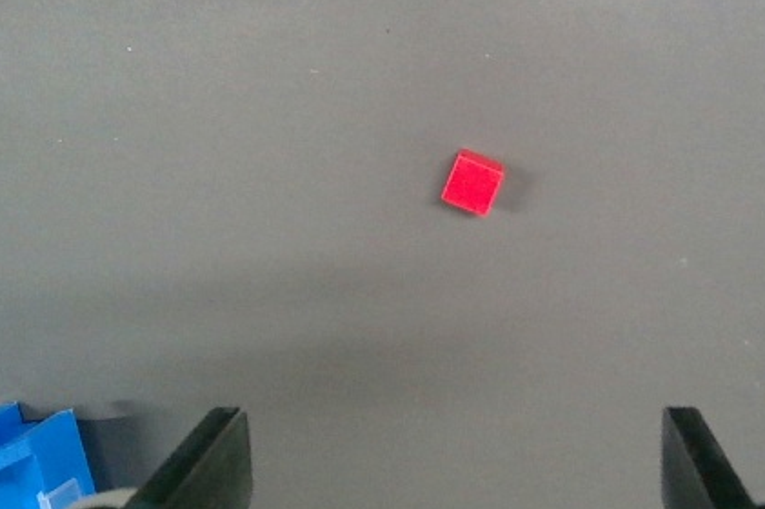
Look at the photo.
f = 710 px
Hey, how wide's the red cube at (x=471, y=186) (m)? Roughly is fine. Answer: 0.04 m.
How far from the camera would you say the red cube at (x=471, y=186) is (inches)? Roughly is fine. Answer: 20 in.
